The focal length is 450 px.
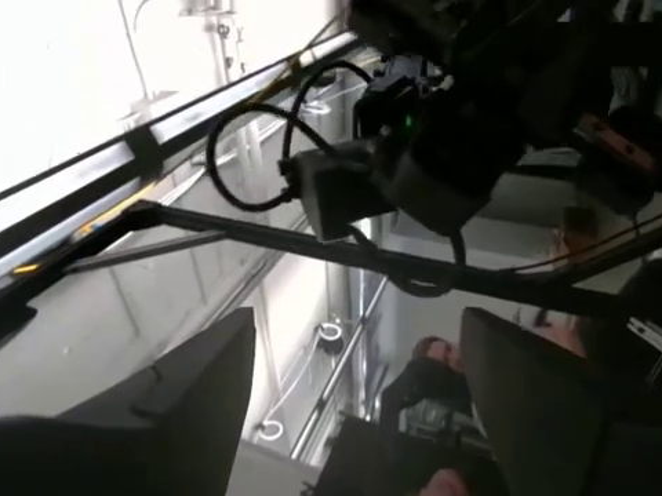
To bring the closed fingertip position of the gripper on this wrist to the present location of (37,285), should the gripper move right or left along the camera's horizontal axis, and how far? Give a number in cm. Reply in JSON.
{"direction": "left", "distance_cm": 51.5}

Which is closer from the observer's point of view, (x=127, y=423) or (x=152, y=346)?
(x=127, y=423)

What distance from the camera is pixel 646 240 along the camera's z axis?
596 millimetres

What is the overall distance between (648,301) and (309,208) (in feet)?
1.975

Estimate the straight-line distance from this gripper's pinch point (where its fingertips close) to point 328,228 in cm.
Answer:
19.4

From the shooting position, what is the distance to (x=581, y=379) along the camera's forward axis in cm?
7.1

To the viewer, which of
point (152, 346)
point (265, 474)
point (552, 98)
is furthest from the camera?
point (152, 346)

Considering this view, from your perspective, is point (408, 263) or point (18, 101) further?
point (18, 101)

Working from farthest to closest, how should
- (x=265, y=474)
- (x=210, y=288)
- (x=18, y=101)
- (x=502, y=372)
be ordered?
(x=210, y=288)
(x=265, y=474)
(x=18, y=101)
(x=502, y=372)

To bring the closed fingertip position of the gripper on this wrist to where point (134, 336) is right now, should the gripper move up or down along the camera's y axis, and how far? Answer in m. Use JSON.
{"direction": "down", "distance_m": 0.584}

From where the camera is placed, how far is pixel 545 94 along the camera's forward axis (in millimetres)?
224

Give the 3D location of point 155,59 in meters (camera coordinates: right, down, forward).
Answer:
(-1.054, -1.127, 2.651)

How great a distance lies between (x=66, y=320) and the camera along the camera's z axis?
8.138 feet

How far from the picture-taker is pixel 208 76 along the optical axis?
3.088 m

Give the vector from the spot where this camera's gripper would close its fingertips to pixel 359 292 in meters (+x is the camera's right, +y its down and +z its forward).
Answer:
(0.349, 0.555, 5.645)

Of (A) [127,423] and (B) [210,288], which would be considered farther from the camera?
(B) [210,288]

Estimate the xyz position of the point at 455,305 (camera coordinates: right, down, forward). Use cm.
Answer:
(134.1, 61.8, 485.9)

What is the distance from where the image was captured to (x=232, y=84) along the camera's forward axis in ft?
6.705

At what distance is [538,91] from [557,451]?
0.653 feet

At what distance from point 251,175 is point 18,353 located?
192.7 centimetres

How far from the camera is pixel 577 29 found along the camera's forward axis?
0.715 feet

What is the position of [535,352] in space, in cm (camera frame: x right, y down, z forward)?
(3.7, 1.9, 8.1)

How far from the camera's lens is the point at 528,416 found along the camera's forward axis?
0.259ft

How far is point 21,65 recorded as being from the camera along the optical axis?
1.965 metres

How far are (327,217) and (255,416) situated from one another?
4601 millimetres

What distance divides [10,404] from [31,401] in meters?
0.113

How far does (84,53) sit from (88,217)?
1.286 m
